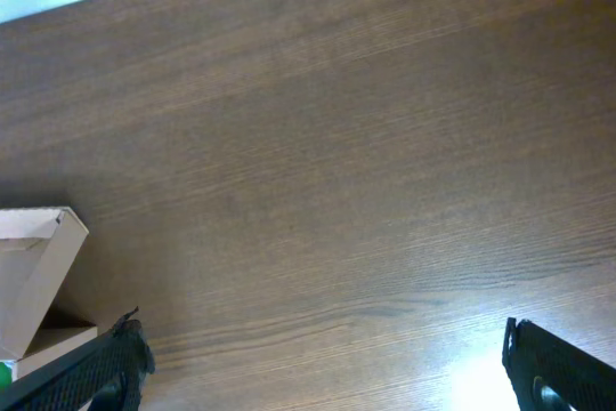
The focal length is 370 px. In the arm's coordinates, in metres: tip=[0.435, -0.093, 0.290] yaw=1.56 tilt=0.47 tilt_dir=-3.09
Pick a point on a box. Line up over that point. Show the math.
Box: at (25, 241)
Spot straight below the gripper: (339, 247)
Error right in the image: about -0.335 m
Error up in the image: about 0.005 m
Image right, in the arm's axes = (cos(yaw), sin(yaw)) = (cos(1.56), sin(1.56)) = (0.011, 1.000)
Image up, in the arm's axes = (-sin(yaw), cos(yaw)) = (-1.000, 0.011)
Move = error right * image right + error up * image up = -0.335 * (0.011, 1.000) + 0.005 * (-1.000, 0.011) = (-0.009, -0.335) m
Goal = tip + move = (0.435, -0.093) + (-0.009, -0.335) = (0.426, -0.428) m
Length of the move = sqrt((-0.009)^2 + (-0.335)^2) = 0.335 m
Lined up to begin with (within 0.02 m)? 0.335 >= 0.02, so no
